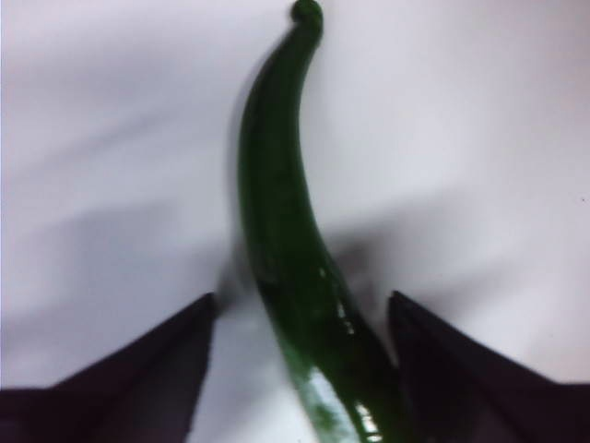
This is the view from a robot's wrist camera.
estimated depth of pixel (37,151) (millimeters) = 140
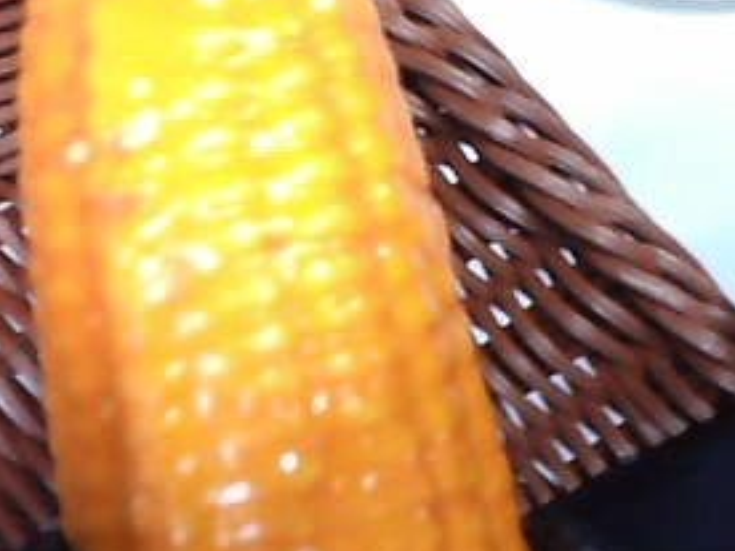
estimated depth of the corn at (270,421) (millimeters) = 128
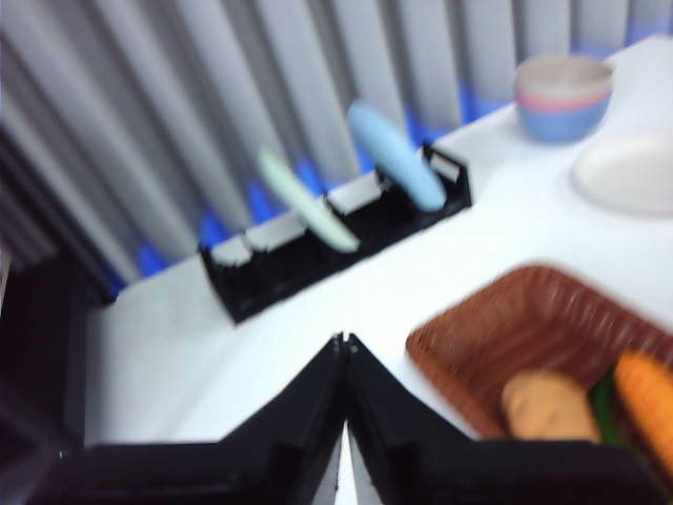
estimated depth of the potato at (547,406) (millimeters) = 390
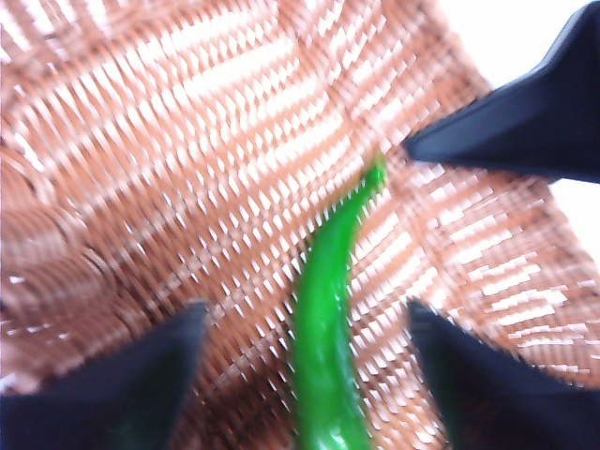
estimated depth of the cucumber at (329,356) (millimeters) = 150
